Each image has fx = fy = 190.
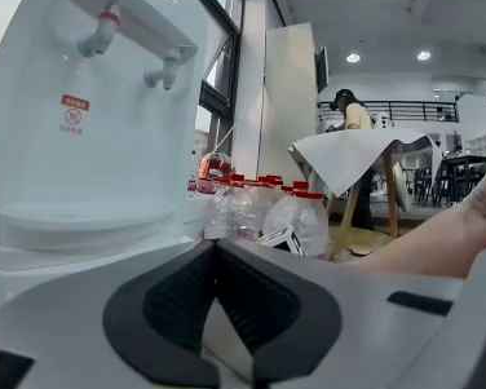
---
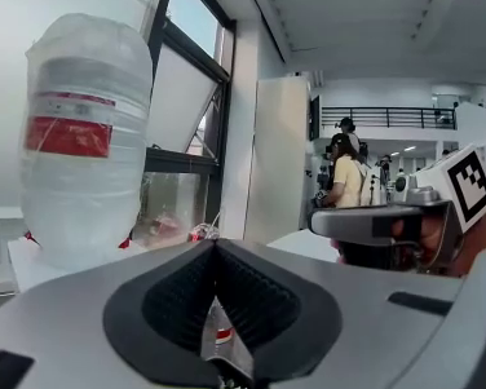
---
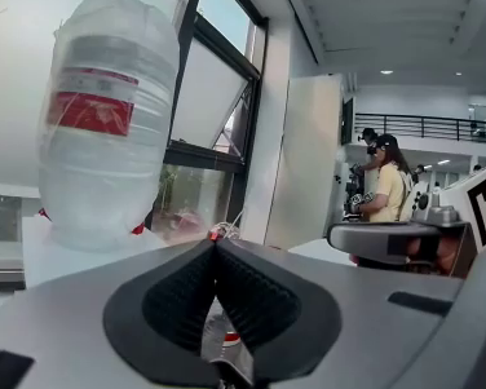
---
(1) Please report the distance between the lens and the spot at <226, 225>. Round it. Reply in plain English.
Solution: Somewhere near 136 centimeters.
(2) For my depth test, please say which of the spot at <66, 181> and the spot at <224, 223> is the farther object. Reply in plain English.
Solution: That would be the spot at <224, 223>.
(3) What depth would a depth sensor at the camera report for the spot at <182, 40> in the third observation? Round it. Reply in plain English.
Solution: The camera is 79 centimeters from the spot at <182, 40> in the third observation.
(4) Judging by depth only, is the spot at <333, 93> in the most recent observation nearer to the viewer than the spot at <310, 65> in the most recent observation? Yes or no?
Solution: Yes
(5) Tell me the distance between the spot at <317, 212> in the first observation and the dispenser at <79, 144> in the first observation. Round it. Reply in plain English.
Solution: It's about 75 centimeters.
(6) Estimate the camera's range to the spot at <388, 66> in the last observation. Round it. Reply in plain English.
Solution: It's 203 centimeters away.
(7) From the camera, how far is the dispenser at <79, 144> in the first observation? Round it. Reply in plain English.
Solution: 17 centimeters.
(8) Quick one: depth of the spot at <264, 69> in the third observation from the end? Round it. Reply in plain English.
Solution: It's 143 centimeters away.
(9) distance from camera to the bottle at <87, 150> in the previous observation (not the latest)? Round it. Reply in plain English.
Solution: Looks like 24 centimeters.
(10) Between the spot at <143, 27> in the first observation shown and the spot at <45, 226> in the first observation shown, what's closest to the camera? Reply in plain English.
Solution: The spot at <45, 226> in the first observation shown sits closer.
